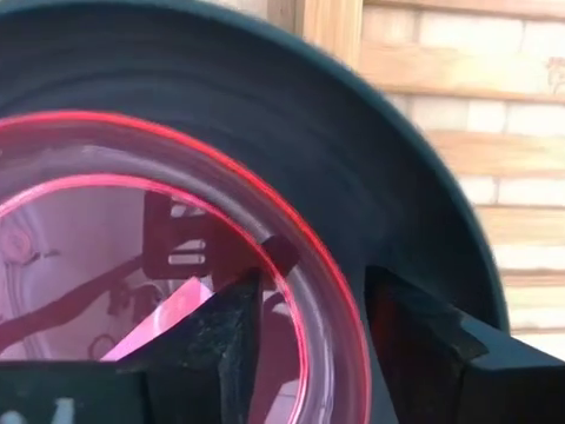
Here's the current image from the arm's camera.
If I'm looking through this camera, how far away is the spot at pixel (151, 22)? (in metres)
Roughly 0.088 metres from the viewpoint.
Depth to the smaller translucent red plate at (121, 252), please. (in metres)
0.108 metres.
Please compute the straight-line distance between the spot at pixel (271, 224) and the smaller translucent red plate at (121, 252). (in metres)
approx 0.043 metres
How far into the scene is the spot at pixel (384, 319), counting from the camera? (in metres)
About 0.090 metres from the camera.
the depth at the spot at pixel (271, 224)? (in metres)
Approximately 0.110 metres.
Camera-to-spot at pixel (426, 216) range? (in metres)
It's roughly 0.108 metres from the lens.
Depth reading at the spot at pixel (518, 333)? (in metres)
Around 0.158 metres.
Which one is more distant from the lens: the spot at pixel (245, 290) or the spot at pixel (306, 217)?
The spot at pixel (306, 217) is further away.
